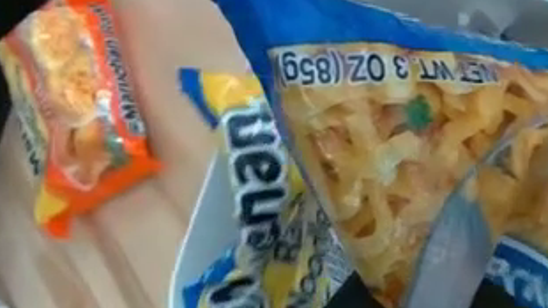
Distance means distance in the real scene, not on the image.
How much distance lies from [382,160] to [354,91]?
0.035ft

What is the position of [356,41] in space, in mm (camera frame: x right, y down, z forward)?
(12, -16, 85)

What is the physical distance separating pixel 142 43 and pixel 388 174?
30.3 cm

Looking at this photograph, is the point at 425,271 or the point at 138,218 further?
the point at 138,218

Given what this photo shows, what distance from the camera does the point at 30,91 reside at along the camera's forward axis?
1.252 feet

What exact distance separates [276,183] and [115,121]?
0.699 feet

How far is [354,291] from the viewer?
0.275 feet

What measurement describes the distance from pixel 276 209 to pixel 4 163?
0.409 m

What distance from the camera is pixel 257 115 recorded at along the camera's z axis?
15.2 centimetres

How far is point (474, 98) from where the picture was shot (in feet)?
0.285

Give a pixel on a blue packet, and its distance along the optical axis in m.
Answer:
(479, 153), 0.086 m

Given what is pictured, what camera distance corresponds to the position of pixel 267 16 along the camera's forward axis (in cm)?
8.3

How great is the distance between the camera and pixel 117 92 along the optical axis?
347 mm

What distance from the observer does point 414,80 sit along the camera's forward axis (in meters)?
0.085

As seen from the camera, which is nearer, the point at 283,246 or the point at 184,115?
the point at 283,246

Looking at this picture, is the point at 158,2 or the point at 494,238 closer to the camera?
the point at 494,238

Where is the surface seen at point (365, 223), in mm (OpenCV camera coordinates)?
(13, 10, 81)

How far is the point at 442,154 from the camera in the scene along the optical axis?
3.33 inches
